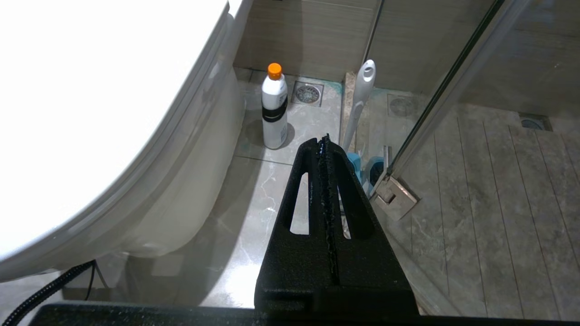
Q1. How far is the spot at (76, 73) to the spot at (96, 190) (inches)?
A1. It's about 7.3 in.

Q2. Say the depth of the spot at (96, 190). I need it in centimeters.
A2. 29.9 cm, roughly.

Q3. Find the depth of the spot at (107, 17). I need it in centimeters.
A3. Its depth is about 44.6 cm.

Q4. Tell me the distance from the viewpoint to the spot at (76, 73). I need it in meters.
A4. 0.381 m from the camera.

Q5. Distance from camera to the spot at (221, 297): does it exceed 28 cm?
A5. Yes.

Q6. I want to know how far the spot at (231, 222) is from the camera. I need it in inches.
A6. Around 27.8 in.

